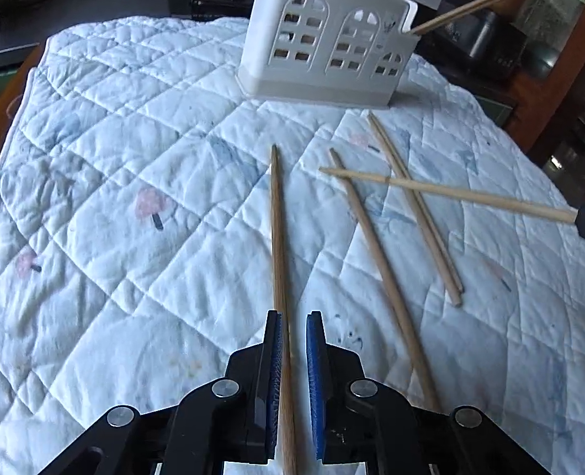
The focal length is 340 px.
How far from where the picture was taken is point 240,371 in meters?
0.09

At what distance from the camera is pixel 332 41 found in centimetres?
29.8

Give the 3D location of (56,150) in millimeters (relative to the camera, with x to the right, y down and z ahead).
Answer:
(-189, -69, 218)

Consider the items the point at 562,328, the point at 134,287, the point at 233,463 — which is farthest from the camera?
the point at 562,328

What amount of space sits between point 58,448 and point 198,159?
21.2 cm

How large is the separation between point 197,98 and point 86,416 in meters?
0.29

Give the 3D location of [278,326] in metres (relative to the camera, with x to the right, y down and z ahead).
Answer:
(-0.005, 0.030, 0.113)

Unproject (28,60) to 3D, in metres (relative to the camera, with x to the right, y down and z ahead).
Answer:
(-0.372, -0.249, 0.322)

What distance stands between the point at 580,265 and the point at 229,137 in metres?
0.43

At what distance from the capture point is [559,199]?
41.8 centimetres

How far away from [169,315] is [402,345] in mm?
133

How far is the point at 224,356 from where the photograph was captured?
16.0 centimetres

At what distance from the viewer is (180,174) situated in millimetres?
232

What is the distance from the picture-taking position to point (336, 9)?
0.883 ft

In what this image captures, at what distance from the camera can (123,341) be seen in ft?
0.49

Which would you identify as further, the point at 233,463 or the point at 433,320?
the point at 433,320

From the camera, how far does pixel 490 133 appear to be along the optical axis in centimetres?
47.9

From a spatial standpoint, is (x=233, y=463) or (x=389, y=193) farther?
(x=389, y=193)

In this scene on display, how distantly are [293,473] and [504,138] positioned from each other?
583 mm

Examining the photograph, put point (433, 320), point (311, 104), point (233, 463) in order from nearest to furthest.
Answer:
1. point (233, 463)
2. point (433, 320)
3. point (311, 104)

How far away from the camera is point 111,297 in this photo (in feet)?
0.53

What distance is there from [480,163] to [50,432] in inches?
19.37
